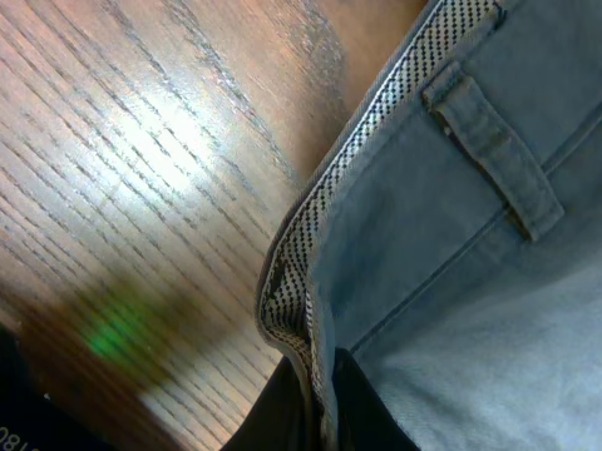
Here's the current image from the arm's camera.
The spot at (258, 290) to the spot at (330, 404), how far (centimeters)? 5.9 cm.
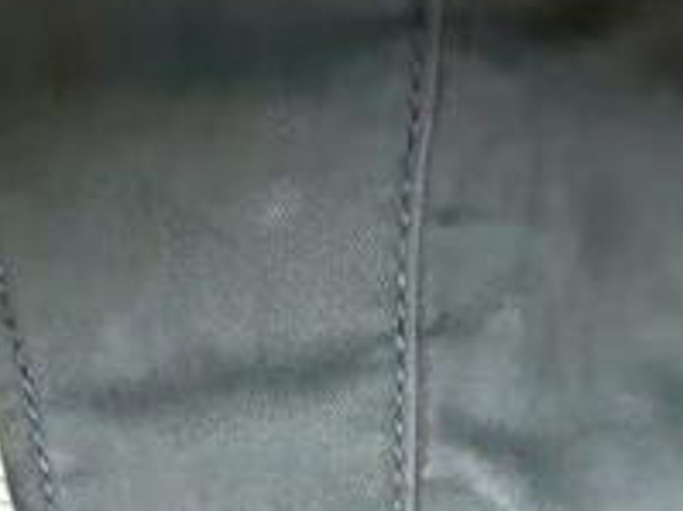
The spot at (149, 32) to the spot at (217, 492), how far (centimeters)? 4.9 cm.
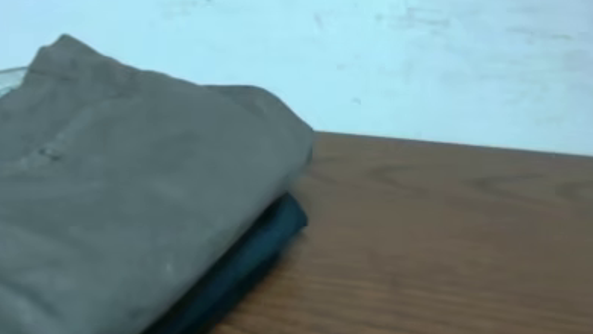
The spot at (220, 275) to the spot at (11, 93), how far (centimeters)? 22.2 cm.
